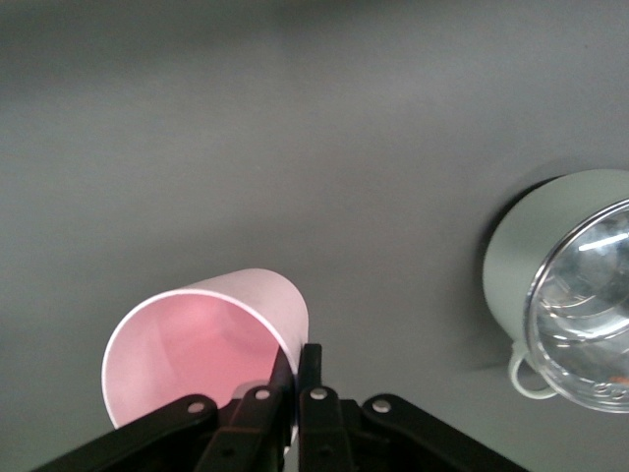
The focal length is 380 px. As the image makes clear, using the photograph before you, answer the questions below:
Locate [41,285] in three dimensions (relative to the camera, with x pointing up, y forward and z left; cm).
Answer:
(-6.9, 53.5, 39.1)

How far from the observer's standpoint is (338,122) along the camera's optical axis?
1.502ft

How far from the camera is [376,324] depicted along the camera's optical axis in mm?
543

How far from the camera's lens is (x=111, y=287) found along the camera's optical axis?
1.754ft

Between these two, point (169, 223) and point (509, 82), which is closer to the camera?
point (509, 82)

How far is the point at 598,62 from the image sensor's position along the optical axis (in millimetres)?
430

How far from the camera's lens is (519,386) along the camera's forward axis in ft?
1.421

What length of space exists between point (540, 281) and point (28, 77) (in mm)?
619

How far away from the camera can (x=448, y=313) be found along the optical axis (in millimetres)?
535

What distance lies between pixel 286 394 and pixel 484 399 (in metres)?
0.559

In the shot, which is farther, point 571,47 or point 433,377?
point 433,377

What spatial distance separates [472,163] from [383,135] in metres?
0.116

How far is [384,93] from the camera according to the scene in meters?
0.446

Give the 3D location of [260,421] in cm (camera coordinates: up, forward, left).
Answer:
(-5.2, 10.6, 1.6)

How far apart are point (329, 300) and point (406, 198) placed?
175 mm

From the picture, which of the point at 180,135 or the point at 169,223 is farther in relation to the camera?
the point at 169,223

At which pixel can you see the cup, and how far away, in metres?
(198,339), 0.190 metres

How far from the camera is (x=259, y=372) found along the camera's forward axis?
205mm
